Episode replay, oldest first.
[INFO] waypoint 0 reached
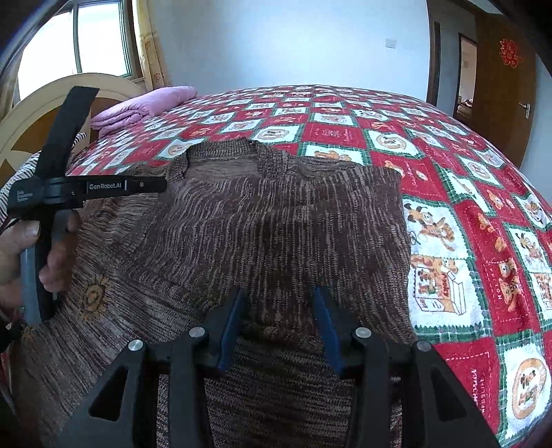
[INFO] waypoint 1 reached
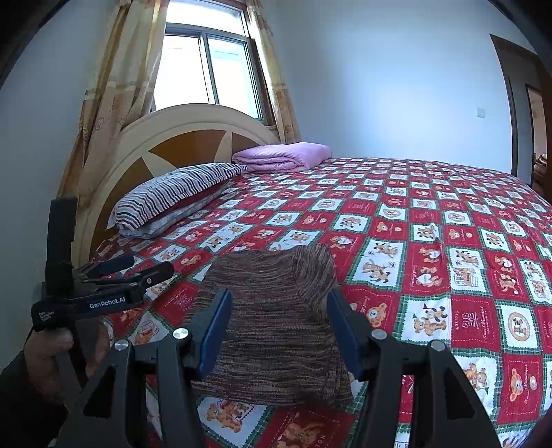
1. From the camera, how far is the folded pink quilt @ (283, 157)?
112.7 centimetres
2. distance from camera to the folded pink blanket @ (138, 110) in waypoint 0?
71.6 centimetres
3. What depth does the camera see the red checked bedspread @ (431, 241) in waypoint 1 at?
36.2 centimetres
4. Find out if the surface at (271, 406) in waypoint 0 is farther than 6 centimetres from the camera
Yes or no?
Yes
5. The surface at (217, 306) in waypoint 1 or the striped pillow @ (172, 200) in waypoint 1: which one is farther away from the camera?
The striped pillow @ (172, 200) in waypoint 1
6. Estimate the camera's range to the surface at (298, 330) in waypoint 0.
10.5 centimetres
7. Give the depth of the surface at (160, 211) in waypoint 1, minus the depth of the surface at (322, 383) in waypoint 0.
52.2 centimetres
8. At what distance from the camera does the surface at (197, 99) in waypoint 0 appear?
97.2 centimetres
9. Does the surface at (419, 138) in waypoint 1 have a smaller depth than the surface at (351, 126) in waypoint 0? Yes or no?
No
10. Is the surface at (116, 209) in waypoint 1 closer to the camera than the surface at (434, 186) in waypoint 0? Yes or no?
No
